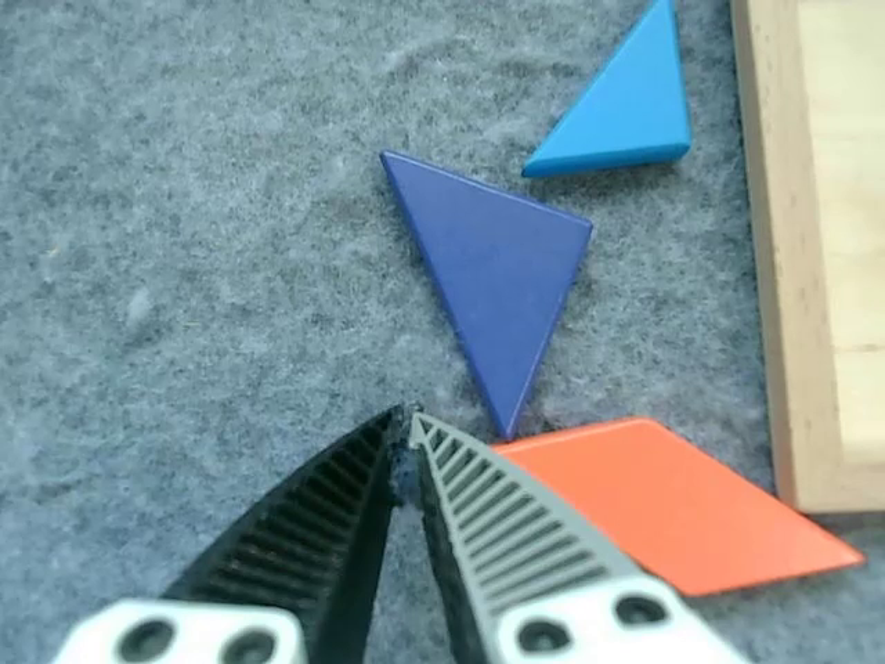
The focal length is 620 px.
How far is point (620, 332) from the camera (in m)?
0.13
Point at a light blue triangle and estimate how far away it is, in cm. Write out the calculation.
Pixel: (624, 112)
Endpoints: (592, 83), (682, 155)
Span in the image = √((682 − 592)² + (155 − 83)²) = 115 px
Actual span ≈ 2.3 cm
Depth = focal length × actual span ÷ span in the image = 620 × 2.3 ÷ 115 = 12.4 cm
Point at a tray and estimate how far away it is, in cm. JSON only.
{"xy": [804, 249], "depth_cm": 12.2}
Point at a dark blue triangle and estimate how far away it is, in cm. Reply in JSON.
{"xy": [491, 277], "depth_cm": 12.6}
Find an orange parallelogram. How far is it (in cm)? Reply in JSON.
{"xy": [679, 505], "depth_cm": 11.9}
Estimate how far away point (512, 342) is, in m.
0.12
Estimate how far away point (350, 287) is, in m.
0.14
